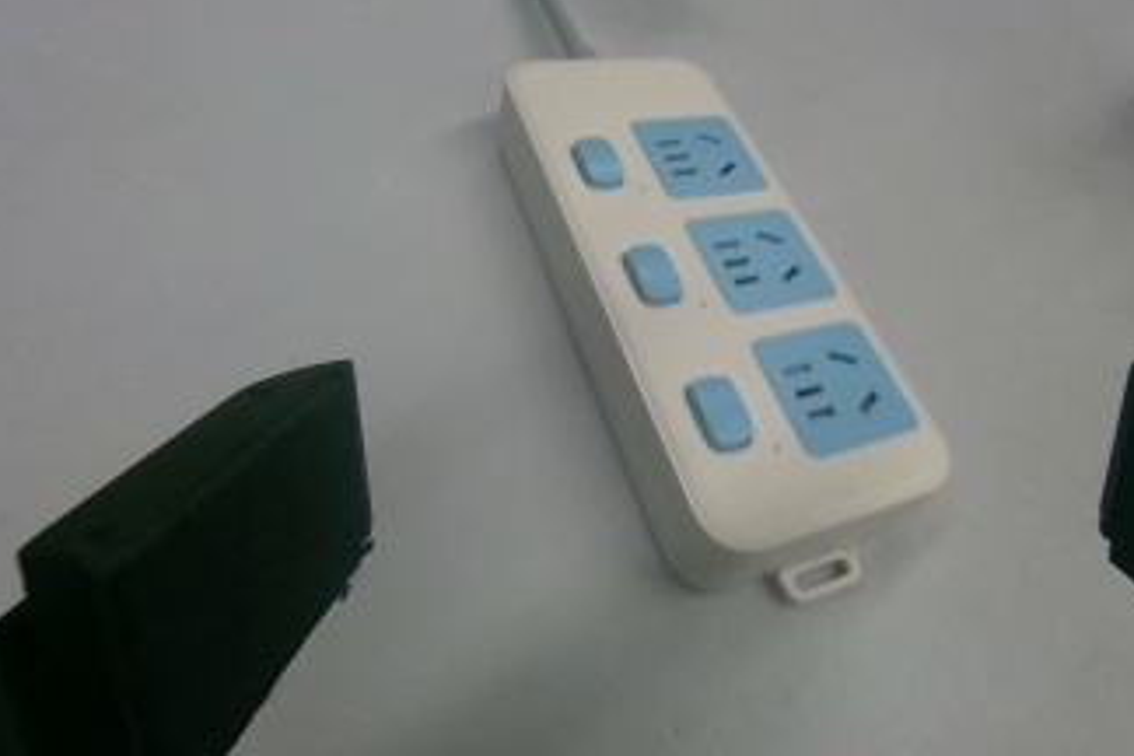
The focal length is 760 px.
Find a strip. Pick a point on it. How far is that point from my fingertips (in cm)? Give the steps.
Where the fingertips would meet: at (730, 386), depth: about 11.4 cm
Strip: at (729, 320), depth: about 19.5 cm
Forward = object depth - fingertip depth = 19.5 - 11.4 = 8.1 cm
Right of the fingertips: about 0.7 cm
Down from the fingertips: about -1.2 cm
Total distance = sqrt(forward^2 + right^2 + down^2) = sqrt(8.1^2 + 0.7^2 + (-1.2)^2) = 8.2 cm
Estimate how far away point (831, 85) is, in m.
0.327
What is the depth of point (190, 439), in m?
0.071
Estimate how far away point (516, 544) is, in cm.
17.6
